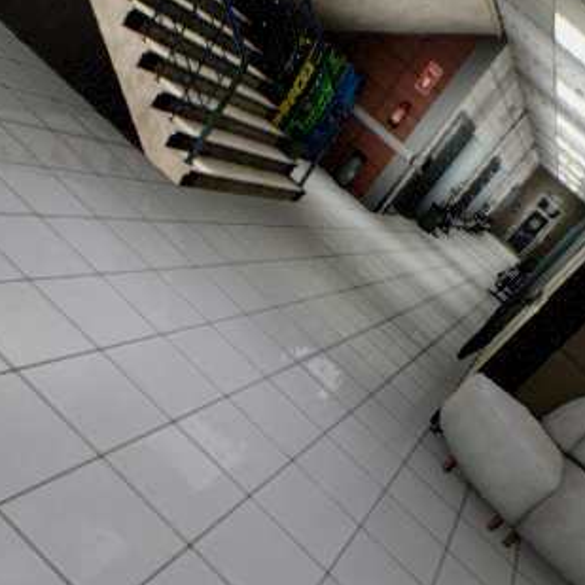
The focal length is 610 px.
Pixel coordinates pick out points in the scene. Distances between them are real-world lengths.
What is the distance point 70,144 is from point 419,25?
6905 mm

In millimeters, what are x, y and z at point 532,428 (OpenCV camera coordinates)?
(1694, 966, 4068)

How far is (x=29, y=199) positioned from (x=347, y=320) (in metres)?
2.83

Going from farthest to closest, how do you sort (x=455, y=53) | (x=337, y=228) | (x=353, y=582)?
(x=455, y=53) > (x=337, y=228) > (x=353, y=582)

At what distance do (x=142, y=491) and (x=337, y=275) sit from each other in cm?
447

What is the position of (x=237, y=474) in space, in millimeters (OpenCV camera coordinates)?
(-257, 867, 2767)

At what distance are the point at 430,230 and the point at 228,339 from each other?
34.8 feet

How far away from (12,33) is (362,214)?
5.70 m

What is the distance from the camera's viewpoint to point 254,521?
256 centimetres

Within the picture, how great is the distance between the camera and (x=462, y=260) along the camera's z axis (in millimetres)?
14138

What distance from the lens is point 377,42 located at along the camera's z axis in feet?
35.7

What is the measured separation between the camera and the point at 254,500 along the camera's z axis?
105 inches

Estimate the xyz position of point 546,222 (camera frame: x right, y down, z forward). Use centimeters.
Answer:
(1101, -282, 2666)

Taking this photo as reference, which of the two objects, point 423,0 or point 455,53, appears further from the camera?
point 455,53

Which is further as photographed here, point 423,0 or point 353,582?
point 423,0

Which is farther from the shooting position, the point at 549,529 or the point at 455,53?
the point at 455,53

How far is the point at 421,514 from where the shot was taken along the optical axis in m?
3.50

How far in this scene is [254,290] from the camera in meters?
4.76

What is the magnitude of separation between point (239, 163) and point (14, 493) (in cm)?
529

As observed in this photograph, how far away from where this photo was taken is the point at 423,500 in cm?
365

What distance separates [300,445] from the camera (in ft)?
10.9

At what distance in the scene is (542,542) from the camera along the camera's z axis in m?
3.69

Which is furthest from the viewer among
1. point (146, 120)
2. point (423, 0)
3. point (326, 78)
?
point (326, 78)
